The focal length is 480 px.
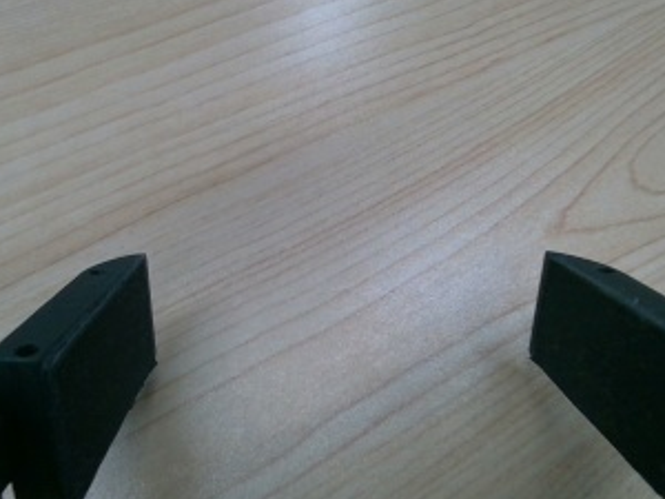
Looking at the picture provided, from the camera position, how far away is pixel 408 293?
115 mm

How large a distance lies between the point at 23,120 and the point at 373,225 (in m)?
0.107

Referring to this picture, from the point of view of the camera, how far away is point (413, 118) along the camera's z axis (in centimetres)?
14.4

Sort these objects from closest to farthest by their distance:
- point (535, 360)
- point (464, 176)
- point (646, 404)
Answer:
point (646, 404) → point (535, 360) → point (464, 176)

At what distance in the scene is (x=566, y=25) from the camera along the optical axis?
172 mm

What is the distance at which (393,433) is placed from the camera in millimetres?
99

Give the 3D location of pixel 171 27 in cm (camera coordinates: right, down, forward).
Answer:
(-5.5, -7.5, 15.9)

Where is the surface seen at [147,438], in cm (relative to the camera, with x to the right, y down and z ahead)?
(-3.8, 3.8, 9.5)

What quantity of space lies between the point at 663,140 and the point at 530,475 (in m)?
0.106

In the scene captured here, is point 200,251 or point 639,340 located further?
point 200,251

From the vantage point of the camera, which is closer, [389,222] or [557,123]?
[389,222]

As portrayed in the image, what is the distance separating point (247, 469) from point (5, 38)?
15.7cm

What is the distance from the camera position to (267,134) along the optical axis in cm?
13.8

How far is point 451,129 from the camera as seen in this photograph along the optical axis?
143mm

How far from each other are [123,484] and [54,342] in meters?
0.046

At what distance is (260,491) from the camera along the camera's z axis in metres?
0.092

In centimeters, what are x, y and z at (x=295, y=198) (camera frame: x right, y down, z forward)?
(-1.0, -1.3, 12.7)

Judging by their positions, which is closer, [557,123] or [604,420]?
[604,420]

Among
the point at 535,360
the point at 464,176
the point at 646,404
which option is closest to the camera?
the point at 646,404

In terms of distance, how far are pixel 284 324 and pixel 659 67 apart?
0.487 feet

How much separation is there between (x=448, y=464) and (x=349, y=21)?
0.461 feet

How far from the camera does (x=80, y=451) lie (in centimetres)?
6.2

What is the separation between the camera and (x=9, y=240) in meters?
0.114
